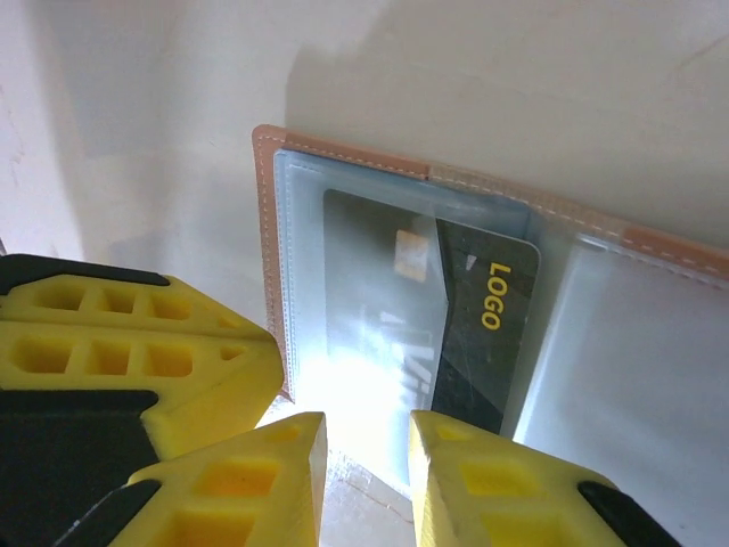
At what distance from the camera does the spot at (56, 23) appear (m)?
=> 0.207 metres
What's the camera depth reading for the spot at (661, 96) (m)?
=> 0.071 metres
Tell me how far into the scene the spot at (213, 305) sits, measured from the camera. Answer in m.
=> 0.122 metres
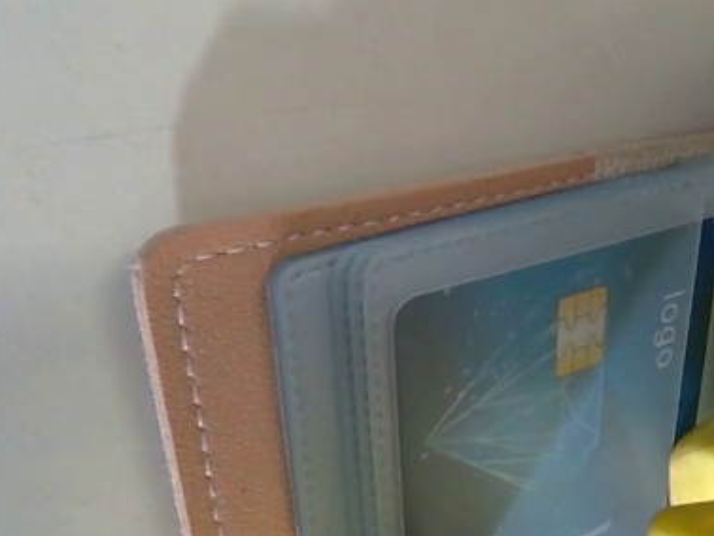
At what distance from the camera does the spot at (320, 370) appear (m)?
=> 0.083 metres
What's the camera depth reading for the spot at (163, 244) (m)?
=> 0.076 metres
Tell me how far into the scene the spot at (563, 284) sits, measured from the camera. Answer in m.
=> 0.093 metres
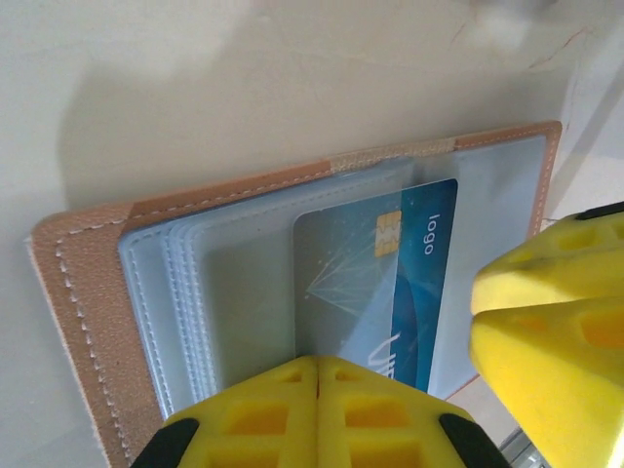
At what distance from the camera does the spot at (358, 249) appear (m)?
=> 0.089 metres
What's the camera depth reading for the spot at (24, 409) (m)?
=> 0.069 metres
Tell me how far into the scene the spot at (371, 340) sits, measured from the camera. Answer in m.
=> 0.103 metres
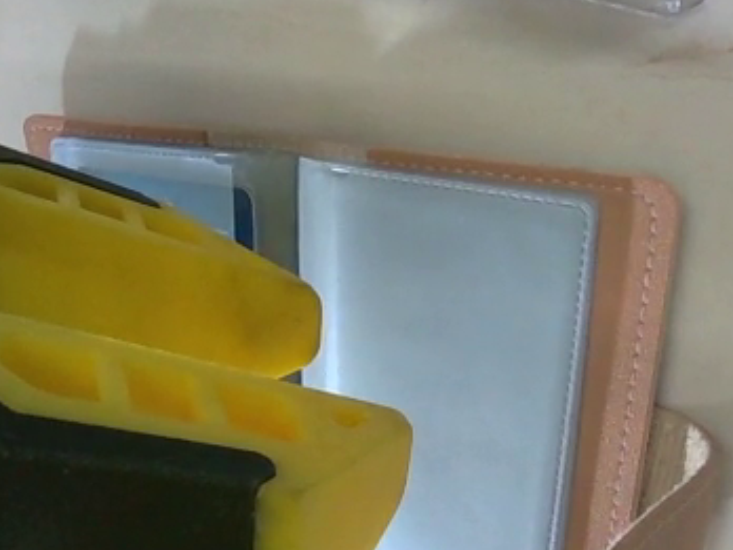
At what distance from the camera does the spot at (592, 393) appear (m)?
=> 0.144 metres
What's the camera depth reading for the spot at (445, 374) (m)?
=> 0.157 metres
Tell me how far into the scene the spot at (317, 511) sits, measured from the camera. Answer in m.
=> 0.083 metres
